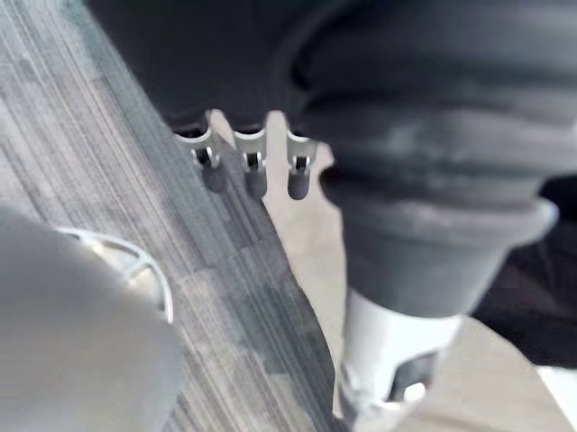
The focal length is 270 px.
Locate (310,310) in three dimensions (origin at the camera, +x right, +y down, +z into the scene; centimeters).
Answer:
(3.7, 21.4, 67.5)

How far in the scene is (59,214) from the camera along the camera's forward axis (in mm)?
474

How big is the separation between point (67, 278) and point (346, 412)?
0.119m

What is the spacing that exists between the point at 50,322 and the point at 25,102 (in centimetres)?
59.0

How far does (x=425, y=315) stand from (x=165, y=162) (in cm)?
59.9

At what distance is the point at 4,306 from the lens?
0.084 metres

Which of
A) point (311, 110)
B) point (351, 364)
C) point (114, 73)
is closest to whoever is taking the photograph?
point (311, 110)

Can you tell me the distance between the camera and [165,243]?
21.48 inches

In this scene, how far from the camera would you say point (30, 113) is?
47.0 cm

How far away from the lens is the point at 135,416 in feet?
0.423

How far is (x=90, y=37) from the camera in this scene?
524 mm

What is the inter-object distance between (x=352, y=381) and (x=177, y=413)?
0.591 meters

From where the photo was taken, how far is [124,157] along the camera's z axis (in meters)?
0.529

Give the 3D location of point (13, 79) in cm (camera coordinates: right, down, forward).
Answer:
(-48.8, -25.2, 46.3)

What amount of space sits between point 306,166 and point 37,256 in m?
0.128

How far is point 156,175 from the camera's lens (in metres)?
0.550

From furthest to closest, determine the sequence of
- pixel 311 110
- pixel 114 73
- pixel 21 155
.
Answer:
pixel 114 73 > pixel 21 155 > pixel 311 110

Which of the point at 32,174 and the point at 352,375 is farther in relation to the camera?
the point at 32,174

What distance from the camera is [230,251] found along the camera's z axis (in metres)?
0.600

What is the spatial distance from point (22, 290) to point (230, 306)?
1.715 ft

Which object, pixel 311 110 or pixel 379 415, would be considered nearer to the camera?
pixel 311 110

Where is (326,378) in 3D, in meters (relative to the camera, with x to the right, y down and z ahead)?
(0.077, 0.381, 0.675)
